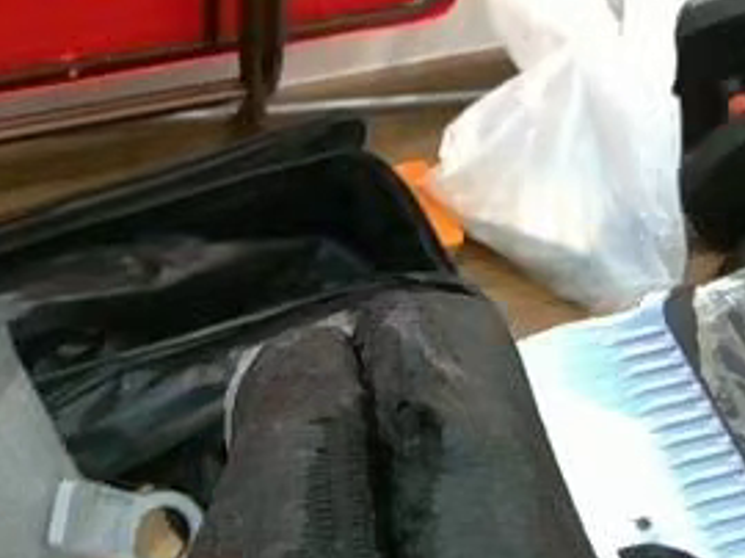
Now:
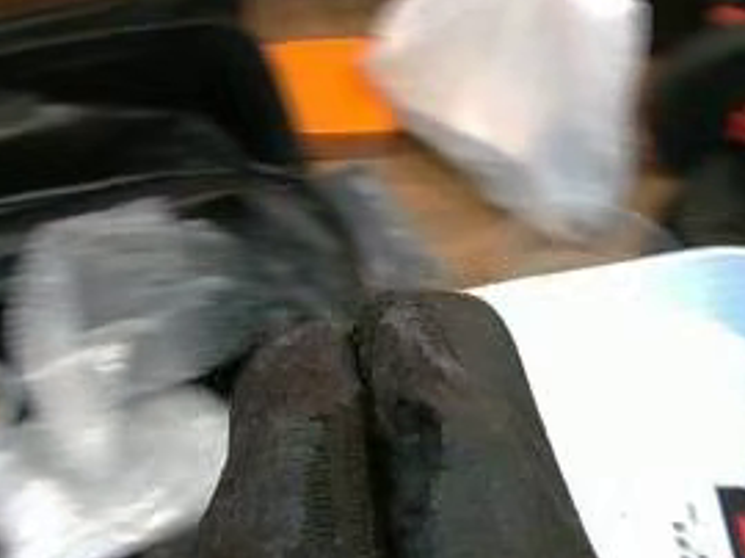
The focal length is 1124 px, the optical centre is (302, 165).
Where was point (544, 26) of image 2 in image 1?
[596, 129]
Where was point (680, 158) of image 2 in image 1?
[726, 234]
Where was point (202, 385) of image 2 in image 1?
hidden
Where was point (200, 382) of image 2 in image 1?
hidden
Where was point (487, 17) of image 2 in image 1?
[540, 128]
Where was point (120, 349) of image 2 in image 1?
hidden
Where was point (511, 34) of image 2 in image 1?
[565, 140]
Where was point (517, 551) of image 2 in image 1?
on the gripper
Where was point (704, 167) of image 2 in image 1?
out of view
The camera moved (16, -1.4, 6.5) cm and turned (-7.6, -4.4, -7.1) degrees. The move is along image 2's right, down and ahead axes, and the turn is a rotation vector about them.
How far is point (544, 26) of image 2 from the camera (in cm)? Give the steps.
Same point in image 1: (596, 129)
Lens distortion: small
Corrected for the turn = (596, 129) rotated by (7.6, 4.4, 7.1) degrees = (706, 20)
Disparity in x = 706 − 544 = 162 px
Pixels from centre = 706 − 302 = 404 px
Depth = (focal length × move right − pixels from centre × move ahead) / disparity = (1124 × 16 − 404 × 6.5) / 162 = (17984 − 2626) / 162 = 15358 / 162 = 94.8 cm
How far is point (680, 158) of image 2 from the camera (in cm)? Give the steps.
Same point in image 1: (726, 234)
Lens distortion: small
Corrected for the turn = (726, 234) rotated by (7.6, 4.4, 7.1) degrees = (823, 144)
Disparity in x = 823 − 680 = 143 px
Pixels from centre = 823 − 302 = 521 px
Depth = (focal length × move right − pixels from centre × move ahead) / disparity = (1124 × 16 − 521 × 6.5) / 143 = (17984 − 3386.5) / 143 = 14597.5 / 143 = 102.1 cm
